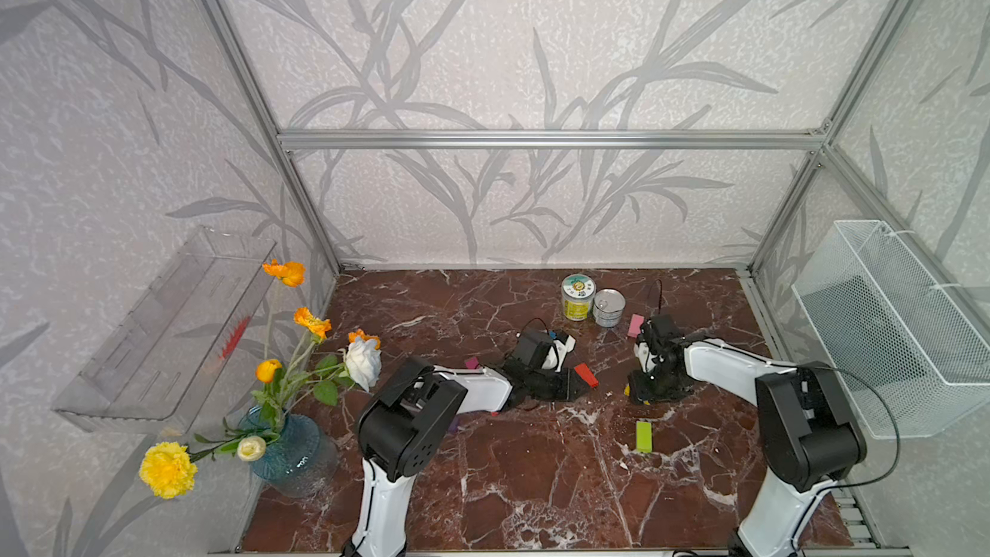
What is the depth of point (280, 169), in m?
0.99
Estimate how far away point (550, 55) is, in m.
0.85
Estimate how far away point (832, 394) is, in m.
0.52
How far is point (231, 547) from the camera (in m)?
0.83
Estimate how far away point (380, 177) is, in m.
1.05
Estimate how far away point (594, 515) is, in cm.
82.2
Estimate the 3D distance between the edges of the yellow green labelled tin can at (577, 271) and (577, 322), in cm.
12.6
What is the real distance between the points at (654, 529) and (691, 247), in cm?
74.9
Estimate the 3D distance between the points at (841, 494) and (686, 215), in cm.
70.4
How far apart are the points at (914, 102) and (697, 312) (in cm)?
57.8
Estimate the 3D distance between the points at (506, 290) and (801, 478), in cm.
81.5
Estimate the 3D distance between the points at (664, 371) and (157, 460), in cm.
75.4
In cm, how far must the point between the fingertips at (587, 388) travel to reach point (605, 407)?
6.4
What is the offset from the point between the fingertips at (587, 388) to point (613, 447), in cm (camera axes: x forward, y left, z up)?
-3.9, -4.8, -11.4
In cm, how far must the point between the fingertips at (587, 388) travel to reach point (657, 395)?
15.0
